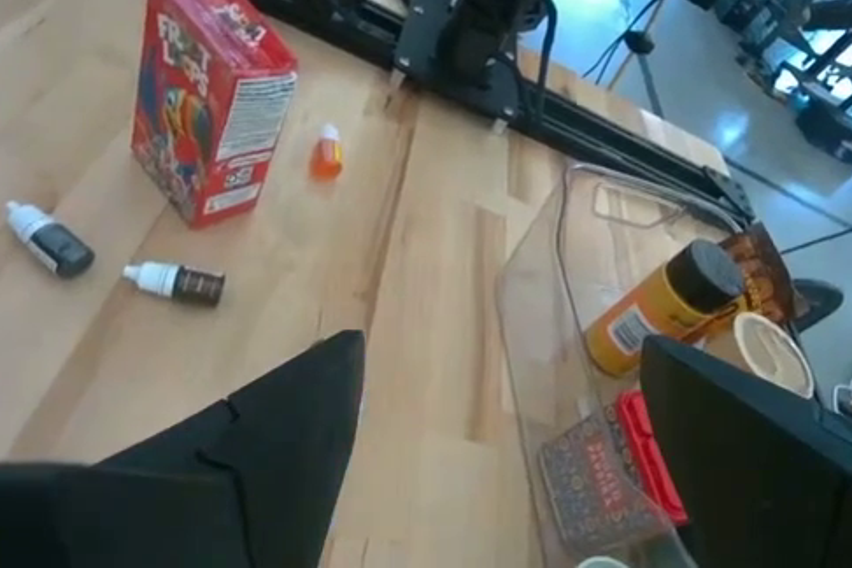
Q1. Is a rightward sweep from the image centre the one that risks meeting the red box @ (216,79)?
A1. No

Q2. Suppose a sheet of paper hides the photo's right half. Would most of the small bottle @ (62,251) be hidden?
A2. No

